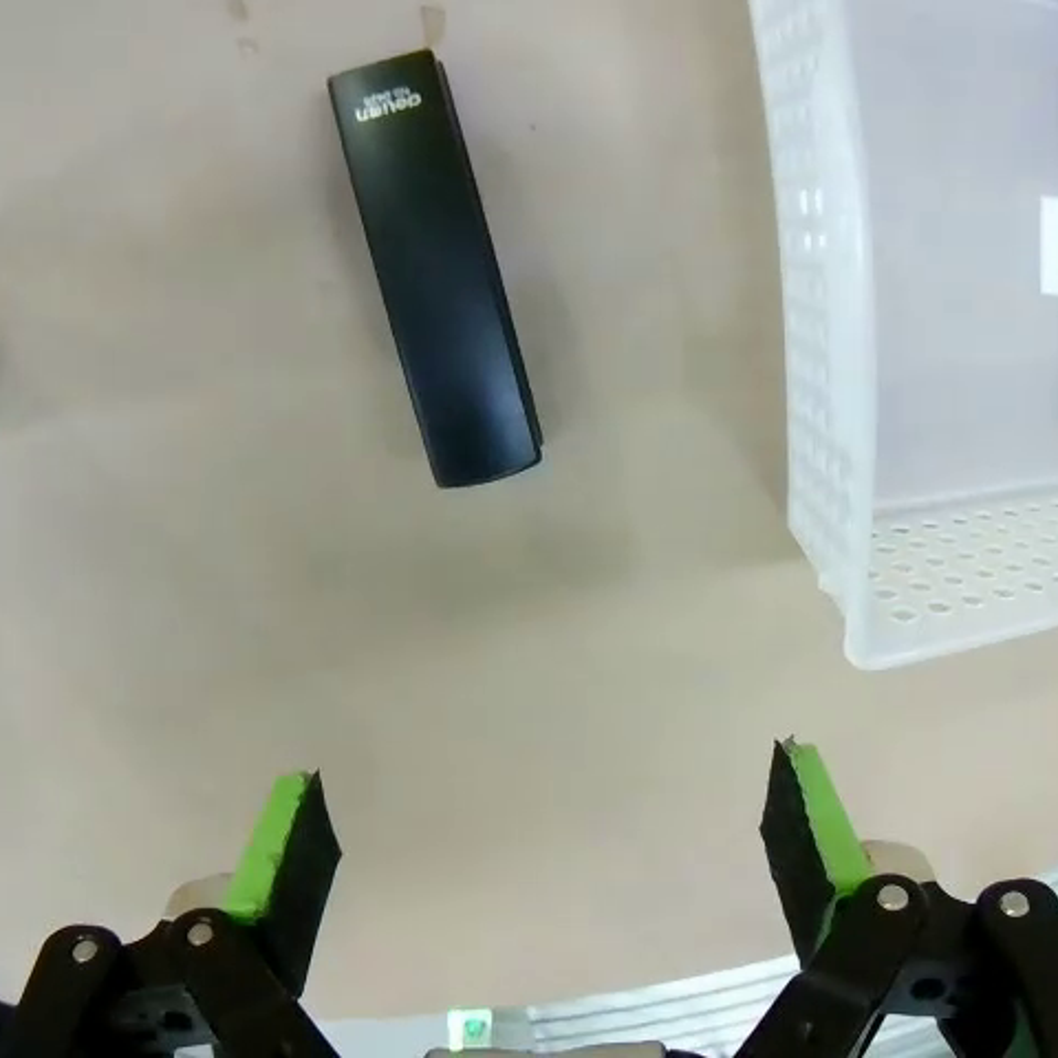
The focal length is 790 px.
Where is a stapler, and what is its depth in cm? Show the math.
Position in the image: (435, 274)
Endpoints: (380, 286), (495, 255)
Span in the image = √((495 − 380)² + (286 − 255)²) = 119 px
Real span ≈ 2.9 cm
Distance = focal length × real span / span in the image = 790 × 2.9 / 119 = 19.3 cm
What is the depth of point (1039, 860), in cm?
35.3
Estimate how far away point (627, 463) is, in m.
0.254
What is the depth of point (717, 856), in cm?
32.7
